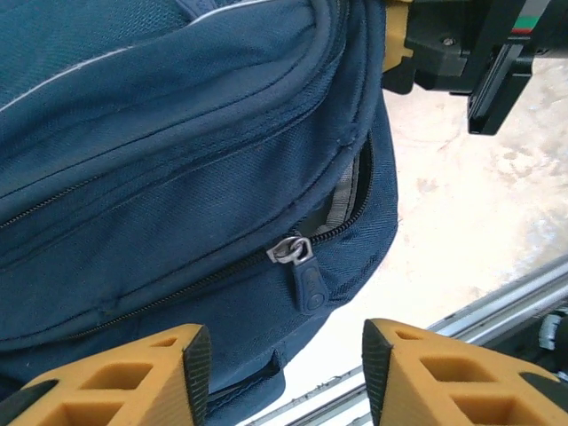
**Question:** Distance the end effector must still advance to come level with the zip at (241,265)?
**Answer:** Approx. 3.2 cm.

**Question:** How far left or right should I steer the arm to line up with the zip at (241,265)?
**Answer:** Roughly 1.5 cm left for the zip at (241,265).

